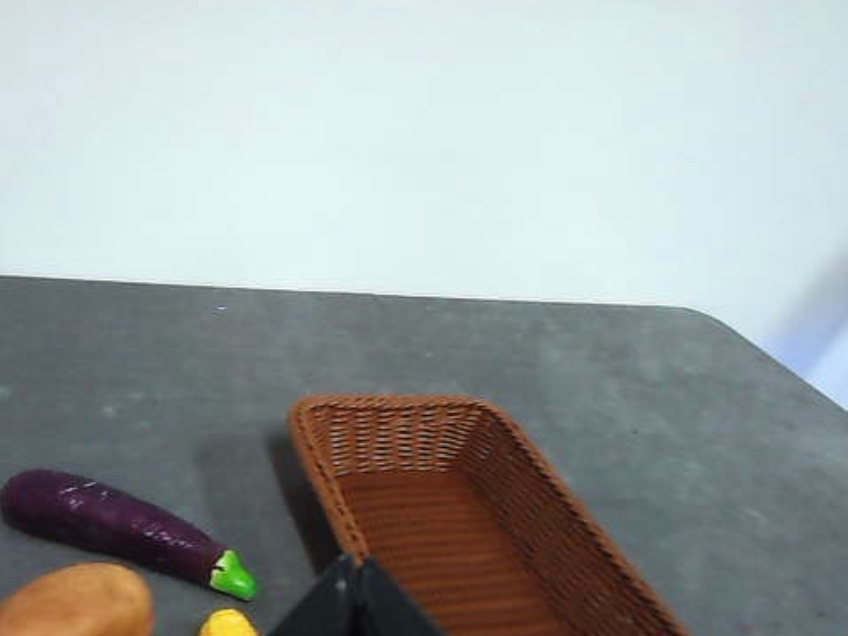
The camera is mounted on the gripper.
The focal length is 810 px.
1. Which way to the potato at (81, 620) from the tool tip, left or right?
left
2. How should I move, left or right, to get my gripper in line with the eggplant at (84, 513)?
left
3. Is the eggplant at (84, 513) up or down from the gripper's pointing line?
down
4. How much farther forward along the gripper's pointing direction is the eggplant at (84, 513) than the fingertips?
~333 millimeters
